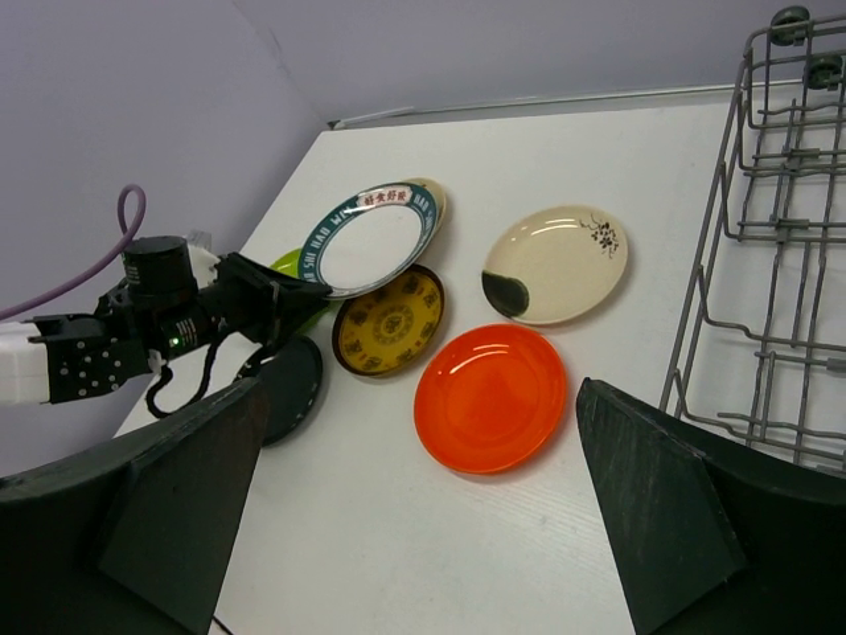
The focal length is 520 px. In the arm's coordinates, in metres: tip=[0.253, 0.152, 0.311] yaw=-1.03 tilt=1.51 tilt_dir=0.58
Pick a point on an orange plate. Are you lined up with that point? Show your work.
Orange plate: at (492, 396)
Spot straight below the gripper: (622, 576)
Error right in the picture ≈ -0.084 m
Error up in the picture ≈ 0.163 m
Picture right, in the arm's axes = (cos(yaw), sin(yaw)) = (cos(-1.03), sin(-1.03)) = (0.515, -0.857)
Picture up, in the arm's axes = (-sin(yaw), cos(yaw)) = (0.857, 0.515)
Move = error right × picture right + error up × picture up = -0.084 × (0.515, -0.857) + 0.163 × (0.857, 0.515) = (0.096, 0.156) m
Goal = tip + move = (0.253, 0.152) + (0.096, 0.156) = (0.349, 0.308) m
Distance to move = √(0.096² + 0.156²) = 0.183 m
Lined up (within 0.02 m)? 0.183 ≥ 0.02, so no
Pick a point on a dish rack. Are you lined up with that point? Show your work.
Dish rack: at (780, 266)
Spot straight below the gripper: (622, 576)
Error right in the picture ≈ 0.178 m
Error up in the picture ≈ 0.221 m
Picture right, in the arm's axes = (cos(yaw), sin(yaw)) = (cos(-1.03), sin(-1.03)) = (0.515, -0.857)
Picture up, in the arm's axes = (-sin(yaw), cos(yaw)) = (0.857, 0.515)
Move = error right × picture right + error up × picture up = 0.178 × (0.515, -0.857) + 0.221 × (0.857, 0.515) = (0.281, -0.039) m
Goal = tip + move = (0.253, 0.152) + (0.281, -0.039) = (0.534, 0.113) m
Distance to move = √(0.281² + (-0.039)²) = 0.284 m
Lined up (within 0.02 m)? 0.284 ≥ 0.02, so no
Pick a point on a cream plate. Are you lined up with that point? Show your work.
Cream plate: at (555, 261)
Spot straight below the gripper: (622, 576)
Error right in the picture ≈ -0.002 m
Error up in the picture ≈ 0.301 m
Picture right, in the arm's axes = (cos(yaw), sin(yaw)) = (cos(-1.03), sin(-1.03)) = (0.515, -0.857)
Picture up, in the arm's axes = (-sin(yaw), cos(yaw)) = (0.857, 0.515)
Move = error right × picture right + error up × picture up = -0.002 × (0.515, -0.857) + 0.301 × (0.857, 0.515) = (0.257, 0.157) m
Goal = tip + move = (0.253, 0.152) + (0.257, 0.157) = (0.510, 0.309) m
Distance to move = √(0.257² + 0.157²) = 0.301 m
Lined up (within 0.02 m)? 0.301 ≥ 0.02, so no
